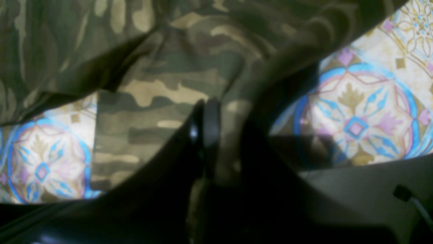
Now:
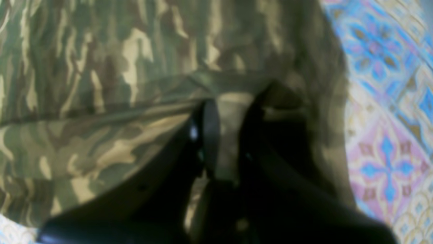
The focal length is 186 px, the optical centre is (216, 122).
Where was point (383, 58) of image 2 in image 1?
out of view
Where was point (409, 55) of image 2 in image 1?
out of view
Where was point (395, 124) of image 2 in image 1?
out of view
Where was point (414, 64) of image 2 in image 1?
out of view
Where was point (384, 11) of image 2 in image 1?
out of view
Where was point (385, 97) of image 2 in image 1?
out of view
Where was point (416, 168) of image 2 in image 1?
out of view
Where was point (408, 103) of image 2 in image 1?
out of view
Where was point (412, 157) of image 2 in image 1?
out of view
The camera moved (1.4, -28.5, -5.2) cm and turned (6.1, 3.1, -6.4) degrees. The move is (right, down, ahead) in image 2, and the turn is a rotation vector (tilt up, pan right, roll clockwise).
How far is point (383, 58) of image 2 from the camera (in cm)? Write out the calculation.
Same point in image 1: out of view, so can't triangulate
Depth by eye: about 20.8 cm
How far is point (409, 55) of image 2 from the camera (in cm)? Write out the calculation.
Same point in image 1: out of view, so can't triangulate
Depth by eye: about 20.7 cm
